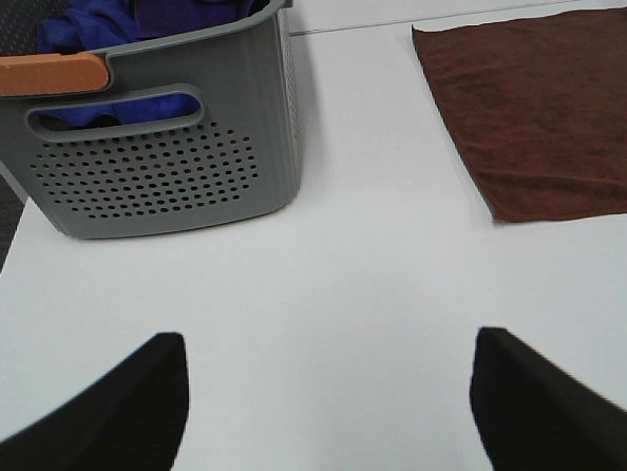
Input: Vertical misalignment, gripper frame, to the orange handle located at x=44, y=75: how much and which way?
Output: Target offset 4.7 cm up.
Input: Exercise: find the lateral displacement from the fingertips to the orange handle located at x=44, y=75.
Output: About 17.0 cm left.
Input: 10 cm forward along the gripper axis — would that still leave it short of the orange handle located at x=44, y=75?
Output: Yes.
